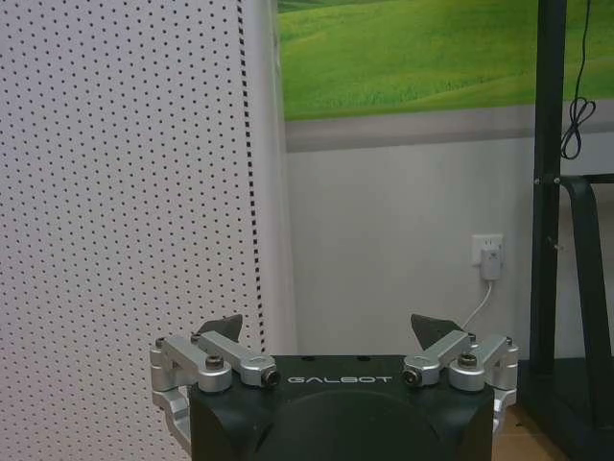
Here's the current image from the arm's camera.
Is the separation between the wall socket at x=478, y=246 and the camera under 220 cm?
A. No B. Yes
B

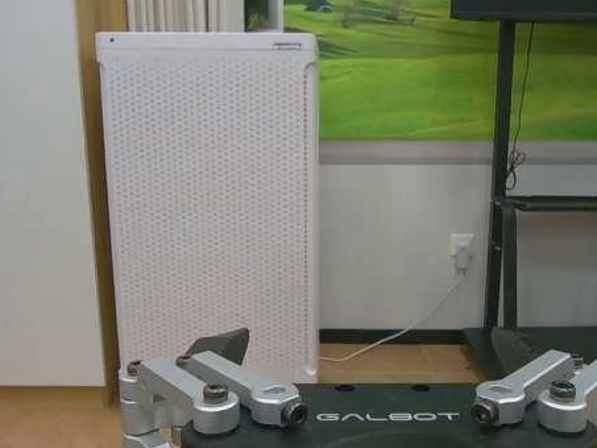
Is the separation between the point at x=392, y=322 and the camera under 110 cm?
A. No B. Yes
A

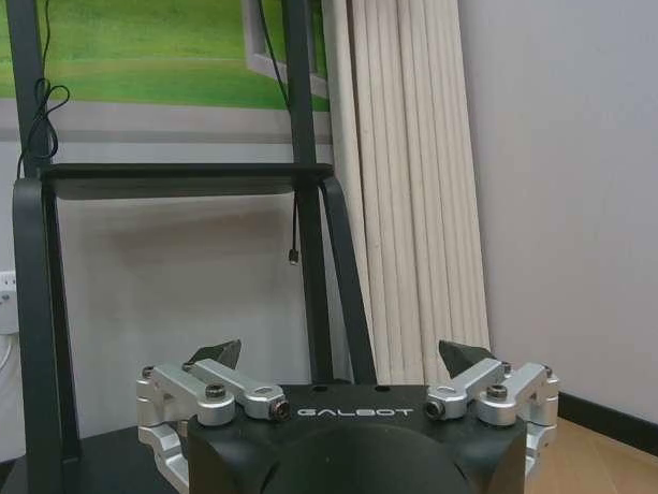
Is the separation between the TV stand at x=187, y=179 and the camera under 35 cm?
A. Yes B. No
B

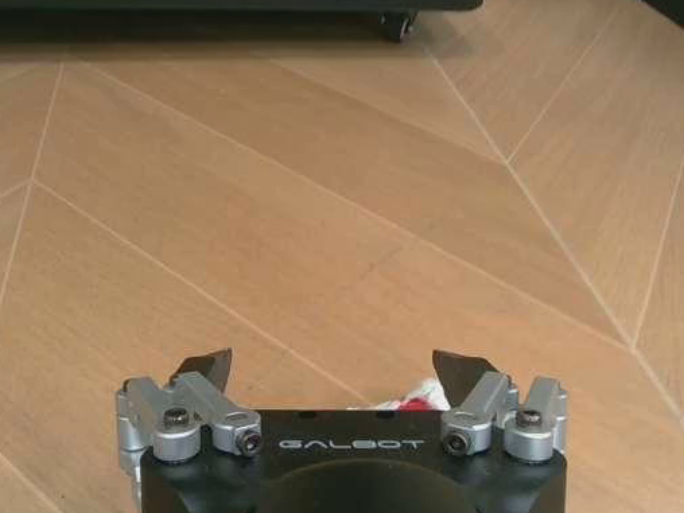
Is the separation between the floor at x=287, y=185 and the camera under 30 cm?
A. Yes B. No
B

